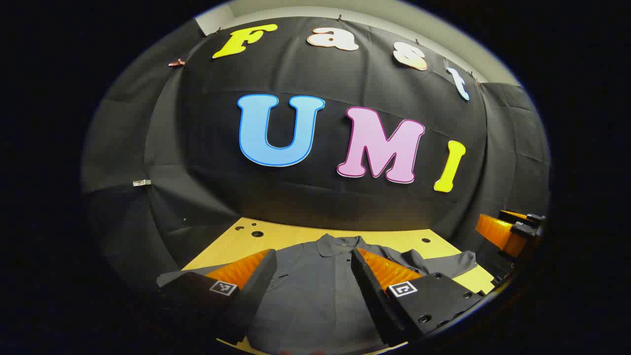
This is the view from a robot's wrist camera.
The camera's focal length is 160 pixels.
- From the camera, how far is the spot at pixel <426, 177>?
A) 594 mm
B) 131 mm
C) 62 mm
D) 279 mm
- A) 594 mm
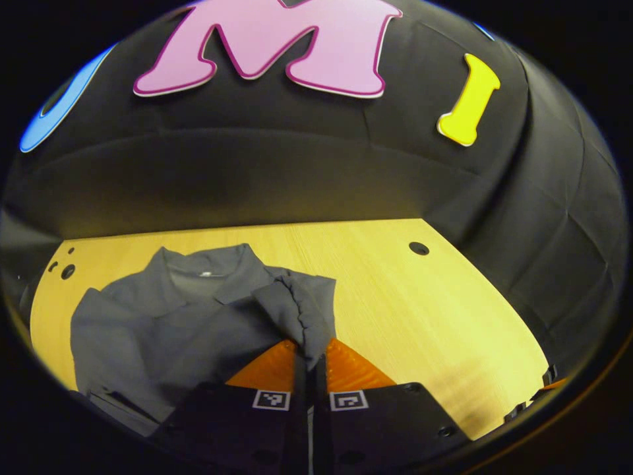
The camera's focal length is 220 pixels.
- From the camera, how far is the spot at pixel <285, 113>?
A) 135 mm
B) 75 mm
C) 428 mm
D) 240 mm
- D) 240 mm
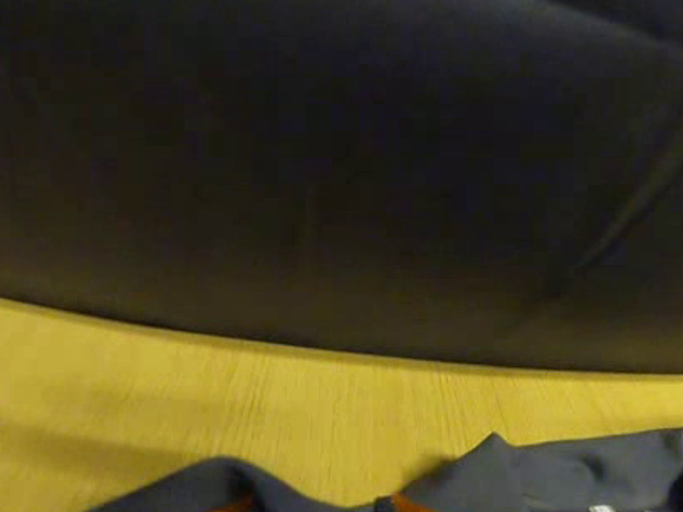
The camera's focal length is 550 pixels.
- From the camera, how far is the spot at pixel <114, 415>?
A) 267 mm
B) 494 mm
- A) 267 mm
